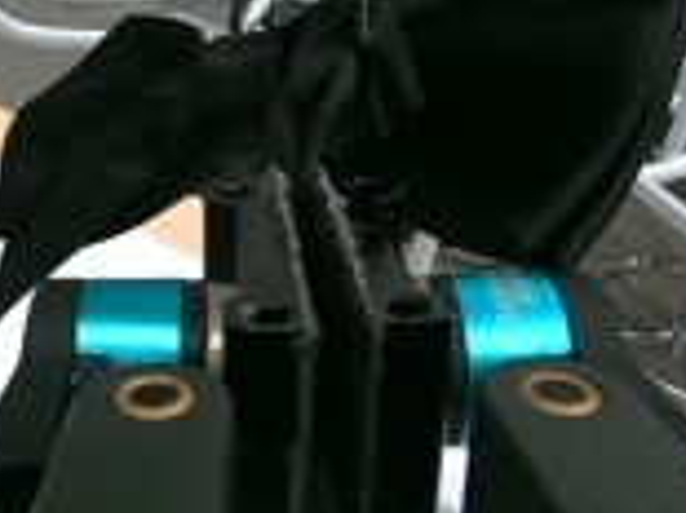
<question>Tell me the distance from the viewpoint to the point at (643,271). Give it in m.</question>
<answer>1.755</answer>
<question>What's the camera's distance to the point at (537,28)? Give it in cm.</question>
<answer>10.5</answer>
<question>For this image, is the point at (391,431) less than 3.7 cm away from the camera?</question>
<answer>No.</answer>
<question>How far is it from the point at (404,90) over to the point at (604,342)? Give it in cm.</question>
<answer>4.0</answer>
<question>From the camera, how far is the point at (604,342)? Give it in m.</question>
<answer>0.086</answer>
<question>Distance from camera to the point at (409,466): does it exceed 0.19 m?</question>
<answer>No.</answer>
